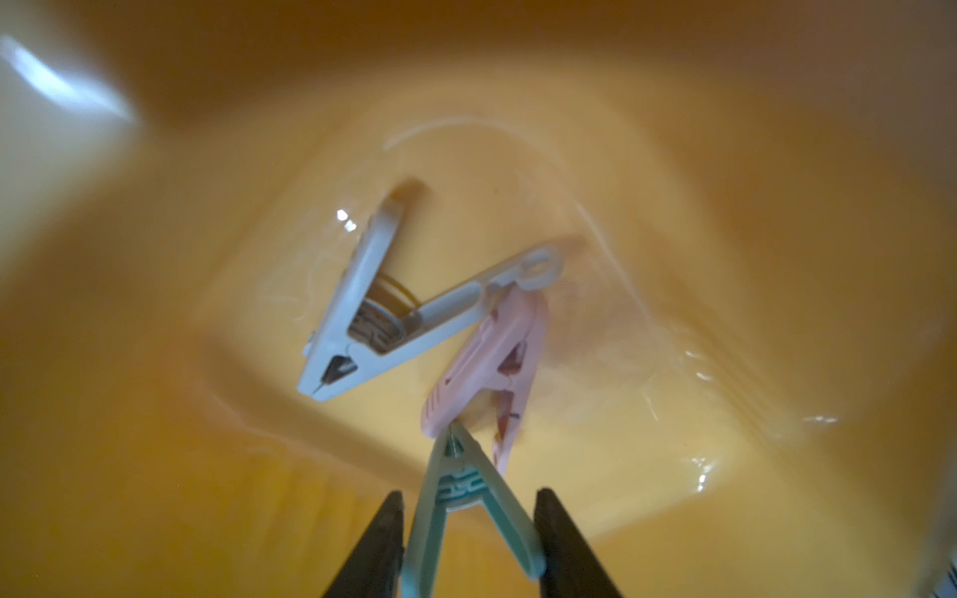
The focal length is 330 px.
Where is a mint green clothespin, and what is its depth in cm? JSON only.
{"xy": [463, 482], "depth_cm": 9.7}
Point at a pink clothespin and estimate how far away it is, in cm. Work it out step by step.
Position in the image: (496, 362)
Edge pixels: (455, 360), (531, 385)
Span in the image = sqrt((531 - 455)^2 + (385 - 360)^2) = 80 px
Actual span ≈ 2.6 cm
Depth = focal length * actual span / span in the image = 330 * 2.6 / 80 = 10.7 cm
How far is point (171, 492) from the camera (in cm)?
9.9
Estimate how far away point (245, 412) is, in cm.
11.9
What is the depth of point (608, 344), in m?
0.114
